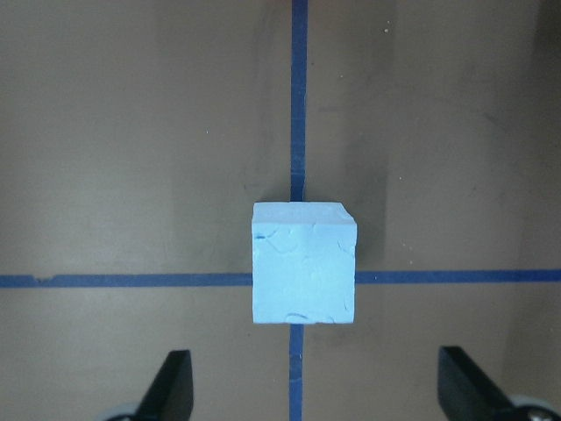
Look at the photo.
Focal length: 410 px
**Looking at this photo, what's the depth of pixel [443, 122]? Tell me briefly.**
27.4 centimeters from the camera.

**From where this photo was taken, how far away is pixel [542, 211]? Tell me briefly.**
Approximately 29.1 centimeters.

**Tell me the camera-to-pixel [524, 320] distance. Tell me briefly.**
Roughly 31.0 centimeters from the viewpoint.

